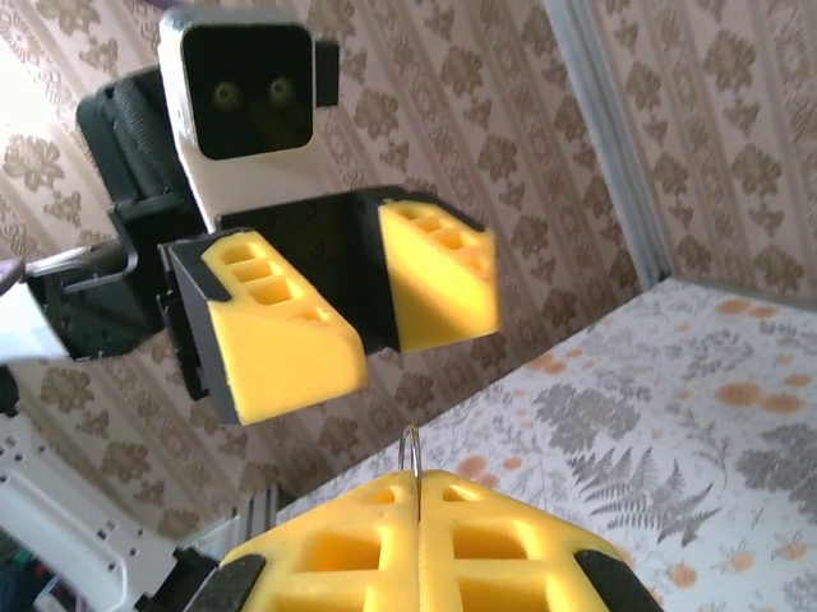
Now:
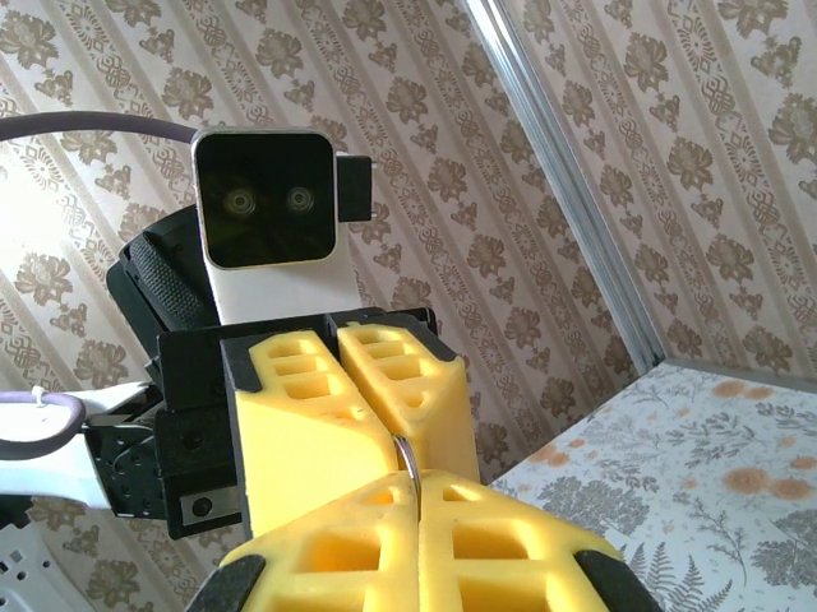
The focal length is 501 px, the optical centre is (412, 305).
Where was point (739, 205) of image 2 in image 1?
[776, 112]
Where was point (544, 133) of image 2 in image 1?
[571, 22]
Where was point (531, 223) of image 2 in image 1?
[548, 125]
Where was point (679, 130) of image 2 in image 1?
[724, 21]
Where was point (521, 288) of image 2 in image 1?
[531, 195]
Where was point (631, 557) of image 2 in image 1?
[617, 460]
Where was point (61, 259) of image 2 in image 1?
[50, 142]
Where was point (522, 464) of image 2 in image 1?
[519, 371]
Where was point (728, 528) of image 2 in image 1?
[715, 437]
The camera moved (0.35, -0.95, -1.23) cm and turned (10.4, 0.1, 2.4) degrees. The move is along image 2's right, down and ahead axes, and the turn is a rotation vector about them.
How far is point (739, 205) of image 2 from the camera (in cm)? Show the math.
Match in image 1: (776, 112)
Lens distortion: small
With the camera's turn undone = (776, 112) rotated by (-10.4, -0.1, -2.4) degrees = (749, 197)
Shift in x = 749 - 739 = 10 px
Pixels from centre = 749 - 412 = 337 px
Depth = (focal length * move right - pixels from centre * move ahead) / shift = (501 * 0.35 - 337 * (-1.23)) / 10 = (175.35 - (-414.51)) / 10 = 589.86 / 10 = 59.0 cm
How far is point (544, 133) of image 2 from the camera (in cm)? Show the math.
Match in image 1: (571, 22)
Lens distortion: small
With the camera's turn undone = (571, 22) rotated by (-10.4, -0.1, -2.4) degrees = (548, 126)
Shift in y = 126 - 133 = -7 px, too small to triangulate
Estimated depth ≈ 80.0 cm
